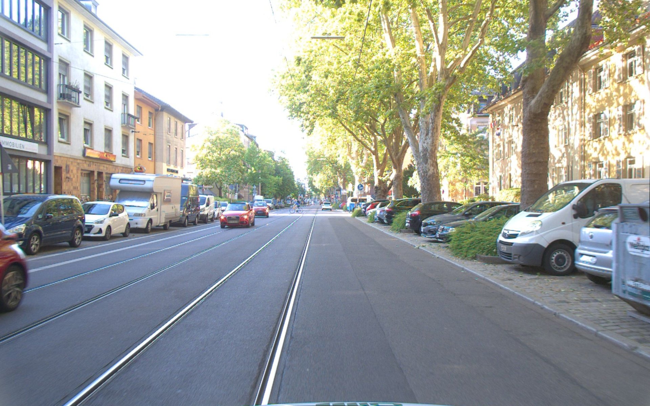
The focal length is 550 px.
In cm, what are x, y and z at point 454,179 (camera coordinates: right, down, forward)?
(1627, -256, 7136)

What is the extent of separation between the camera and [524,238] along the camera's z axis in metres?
11.5

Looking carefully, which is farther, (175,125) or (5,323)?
(175,125)

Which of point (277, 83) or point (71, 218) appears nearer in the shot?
point (71, 218)

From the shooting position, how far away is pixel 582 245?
32.9 ft

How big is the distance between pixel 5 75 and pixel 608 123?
33.9 m

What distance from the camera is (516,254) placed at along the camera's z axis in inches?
458

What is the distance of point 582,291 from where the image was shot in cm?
925

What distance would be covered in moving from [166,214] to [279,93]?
18.4 meters

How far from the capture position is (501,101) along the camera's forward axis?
5042 centimetres

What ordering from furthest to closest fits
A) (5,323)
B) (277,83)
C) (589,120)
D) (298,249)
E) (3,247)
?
(277,83)
(589,120)
(298,249)
(3,247)
(5,323)

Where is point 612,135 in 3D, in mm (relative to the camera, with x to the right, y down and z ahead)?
(17082, -3718, 33081)

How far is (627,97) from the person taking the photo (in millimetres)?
31525

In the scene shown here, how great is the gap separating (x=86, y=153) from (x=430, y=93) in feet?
76.9

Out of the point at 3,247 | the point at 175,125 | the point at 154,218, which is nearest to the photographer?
the point at 3,247

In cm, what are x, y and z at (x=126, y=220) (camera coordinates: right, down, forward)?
(-910, 88, 2441)

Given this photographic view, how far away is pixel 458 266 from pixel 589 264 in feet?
14.2

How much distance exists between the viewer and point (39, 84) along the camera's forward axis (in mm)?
31116

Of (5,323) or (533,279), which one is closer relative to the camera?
(5,323)

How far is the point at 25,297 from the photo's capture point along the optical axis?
310 inches

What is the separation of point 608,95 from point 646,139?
5.14 metres

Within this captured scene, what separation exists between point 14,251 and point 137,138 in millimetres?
41959

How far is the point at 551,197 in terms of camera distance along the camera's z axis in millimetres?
12158
